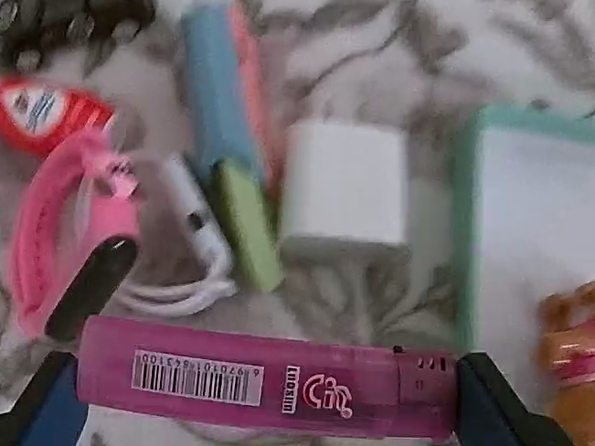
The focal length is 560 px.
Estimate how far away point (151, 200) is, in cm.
20.3
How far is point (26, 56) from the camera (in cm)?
21.4
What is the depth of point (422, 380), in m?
0.107
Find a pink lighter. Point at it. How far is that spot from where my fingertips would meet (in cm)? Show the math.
Where the fingertips would meet: pixel (262, 358), depth ~ 13.1 cm
Pink lighter: pixel (267, 389), depth ~ 10.7 cm
Forward = object depth - fingertip depth = 10.7 - 13.1 = -2.4 cm
Right of the fingertips ~ 0.1 cm
Down from the fingertips ~ 0.0 cm
Distance = sqrt(forward**2 + right**2 + down**2) = sqrt((-2.4)**2 + 0.1**2 + 0.0**2) = 2.4 cm
